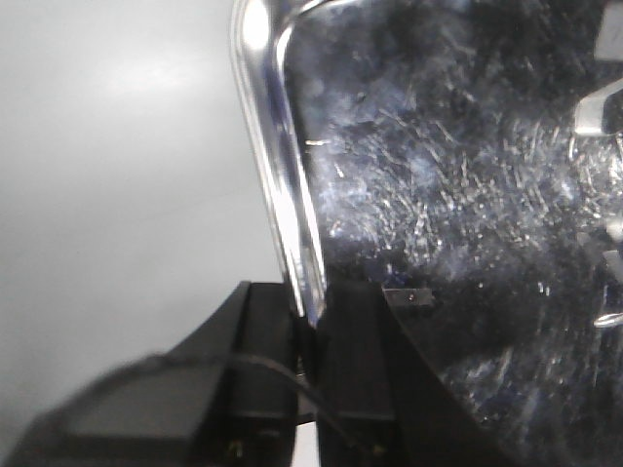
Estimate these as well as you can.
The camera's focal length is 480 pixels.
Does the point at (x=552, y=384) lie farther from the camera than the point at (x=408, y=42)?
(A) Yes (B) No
(A)
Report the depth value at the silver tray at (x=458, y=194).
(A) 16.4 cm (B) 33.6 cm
(A)
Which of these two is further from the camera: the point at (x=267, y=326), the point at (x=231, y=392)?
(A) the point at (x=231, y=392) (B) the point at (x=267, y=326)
(B)
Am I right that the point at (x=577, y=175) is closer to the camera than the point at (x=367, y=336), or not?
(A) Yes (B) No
(B)
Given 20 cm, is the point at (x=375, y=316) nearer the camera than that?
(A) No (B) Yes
(B)
